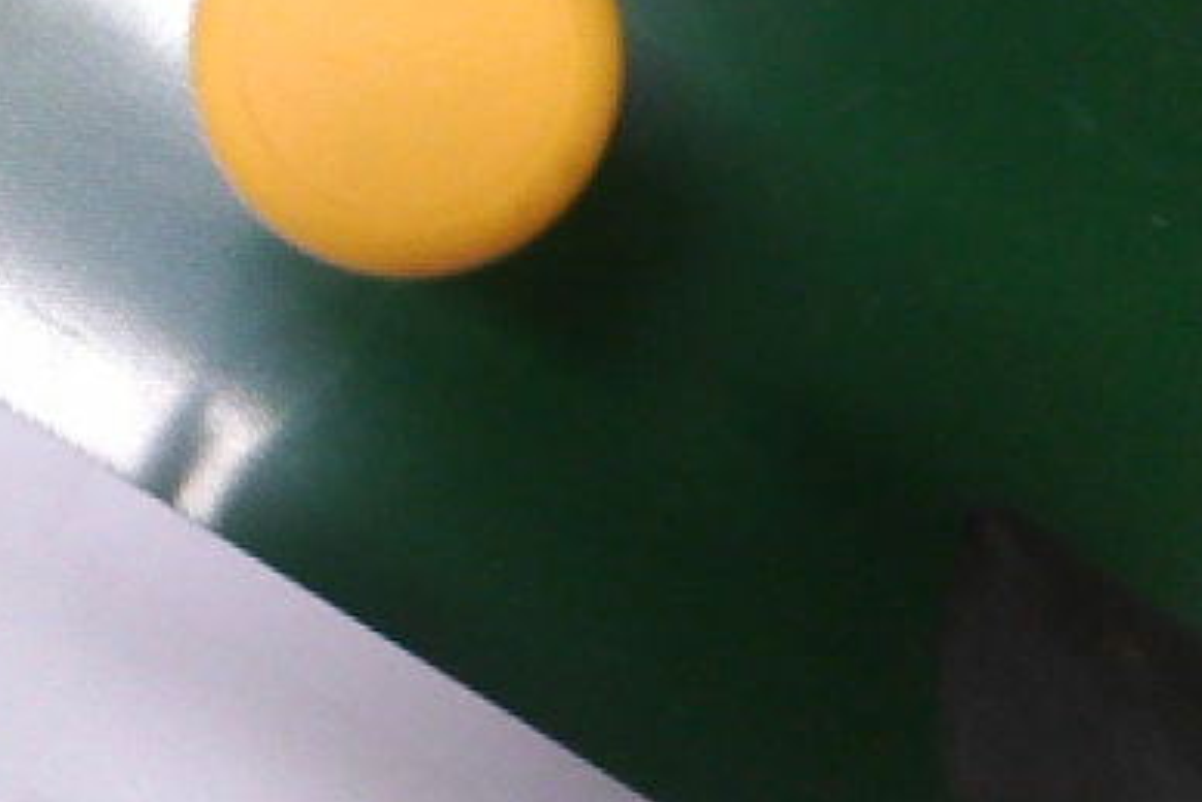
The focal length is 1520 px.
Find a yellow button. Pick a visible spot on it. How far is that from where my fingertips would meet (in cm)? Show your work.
Where the fingertips would meet: pixel (488, 642), depth ~ 11.7 cm
Yellow button: pixel (407, 44), depth ~ 7.3 cm
Ahead = object depth - fingertip depth = 7.3 - 11.7 = -4.4 cm
Right of the fingertips ~ -0.5 cm
Down from the fingertips ~ -4.0 cm
Distance = sqrt(ahead**2 + right**2 + down**2) = sqrt((-4.4)**2 + (-0.5)**2 + (-4.0)**2) = 6.0 cm
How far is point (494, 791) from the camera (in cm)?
27.9
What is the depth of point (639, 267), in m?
0.206
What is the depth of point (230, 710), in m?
0.279
